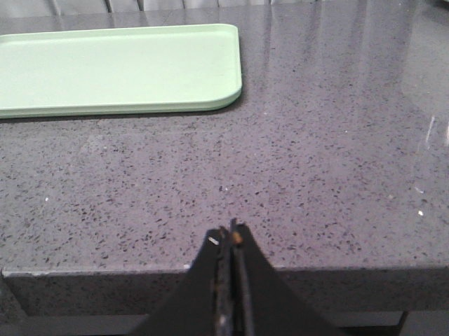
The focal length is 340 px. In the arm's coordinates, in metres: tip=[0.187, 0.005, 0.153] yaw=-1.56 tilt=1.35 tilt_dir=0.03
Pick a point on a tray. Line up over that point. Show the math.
Tray: at (172, 68)
Going straight down, the gripper lands at: (241, 334)
Gap right in the picture ≈ -0.066 m
Gap up in the picture ≈ 0.317 m
Picture right, in the arm's axes = (cos(yaw), sin(yaw)) = (cos(-1.56), sin(-1.56)) = (0.011, -1.000)
Picture up, in the arm's axes = (-sin(yaw), cos(yaw)) = (1.000, 0.011)
Move = gap right × picture right + gap up × picture up = -0.066 × (0.011, -1.000) + 0.317 × (1.000, 0.011) = (0.316, 0.069) m
Goal = tip + move = (0.187, 0.005) + (0.316, 0.069) = (0.503, 0.074) m
Length of the move = √(0.316² + 0.069²) = 0.323 m
Lined up already (within 0.02 m)? 0.323 ≥ 0.02, so no
